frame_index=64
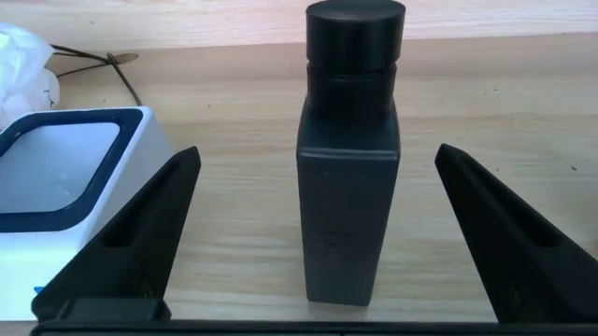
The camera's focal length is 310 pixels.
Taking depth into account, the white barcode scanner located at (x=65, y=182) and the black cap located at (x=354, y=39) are 17 cm apart.
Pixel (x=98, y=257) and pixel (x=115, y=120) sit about 15 cm from each other.
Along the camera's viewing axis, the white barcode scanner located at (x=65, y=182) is 16 cm out.
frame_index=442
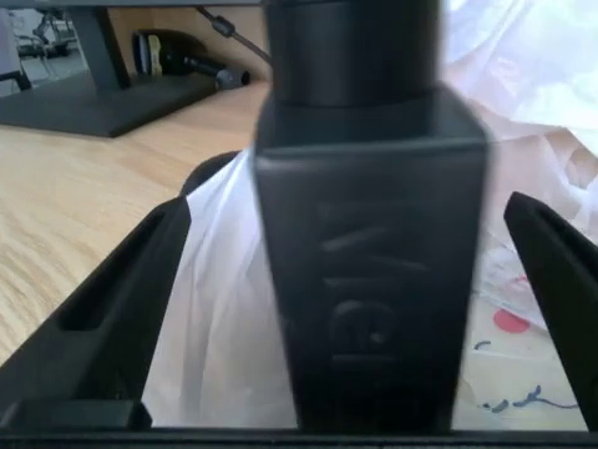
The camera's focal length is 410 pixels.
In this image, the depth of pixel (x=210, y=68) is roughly 52 cm.
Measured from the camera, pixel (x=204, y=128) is 38 cm away.
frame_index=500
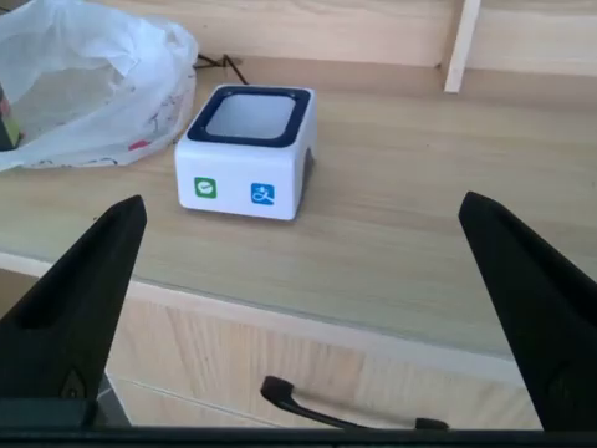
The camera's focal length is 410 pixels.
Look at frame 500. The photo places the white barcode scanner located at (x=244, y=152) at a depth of 30 cm.
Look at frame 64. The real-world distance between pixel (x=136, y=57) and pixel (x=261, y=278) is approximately 45 cm.
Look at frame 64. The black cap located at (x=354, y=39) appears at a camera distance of 8 cm.
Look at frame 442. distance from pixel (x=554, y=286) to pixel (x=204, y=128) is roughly 34 cm
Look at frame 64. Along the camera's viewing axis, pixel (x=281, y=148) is 28 cm out.
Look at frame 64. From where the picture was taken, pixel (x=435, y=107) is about 31 cm away.
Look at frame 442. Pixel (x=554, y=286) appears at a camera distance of 9 cm.
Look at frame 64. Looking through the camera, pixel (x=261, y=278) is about 18 cm away.
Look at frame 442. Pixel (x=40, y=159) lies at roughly 35 cm from the camera.
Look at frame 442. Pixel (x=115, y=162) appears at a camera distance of 33 cm.
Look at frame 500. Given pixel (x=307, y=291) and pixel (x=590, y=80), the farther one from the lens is pixel (x=590, y=80).
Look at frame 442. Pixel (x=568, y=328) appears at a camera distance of 9 cm.
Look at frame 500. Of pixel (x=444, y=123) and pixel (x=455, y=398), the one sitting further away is pixel (x=444, y=123).
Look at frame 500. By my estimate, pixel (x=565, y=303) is 8 cm from the camera.
